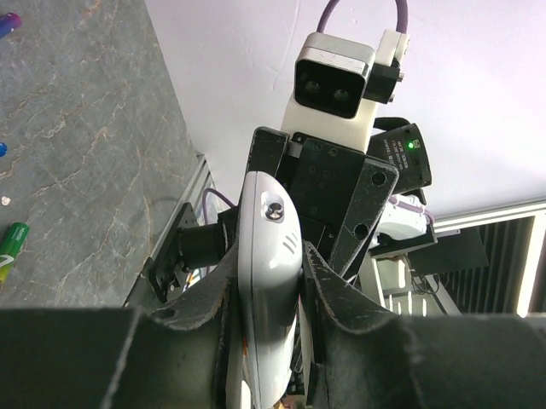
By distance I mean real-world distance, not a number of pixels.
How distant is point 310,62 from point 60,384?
around 0.187 meters
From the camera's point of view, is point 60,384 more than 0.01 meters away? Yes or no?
yes
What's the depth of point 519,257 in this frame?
around 2.687 meters
